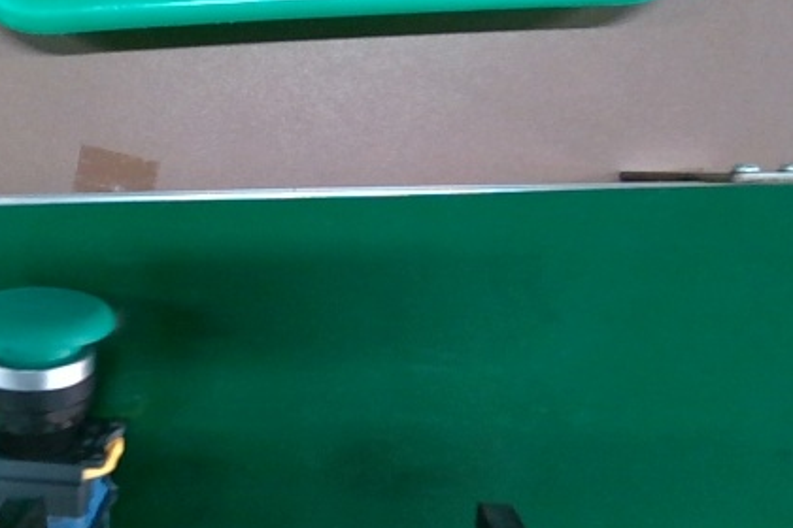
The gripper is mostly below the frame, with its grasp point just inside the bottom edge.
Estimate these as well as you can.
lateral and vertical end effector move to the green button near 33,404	6 cm left; 2 cm up
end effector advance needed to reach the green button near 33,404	2 cm
